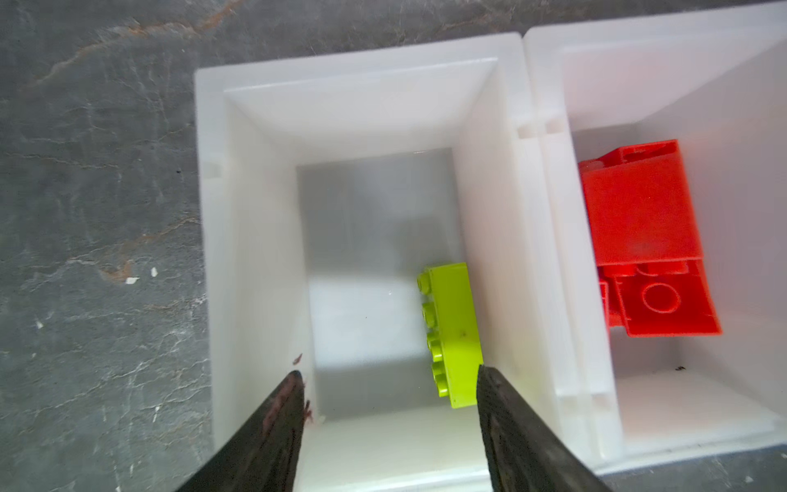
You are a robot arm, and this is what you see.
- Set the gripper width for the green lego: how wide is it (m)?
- Maybe 0.027 m.
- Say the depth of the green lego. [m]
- Depth: 0.138 m.
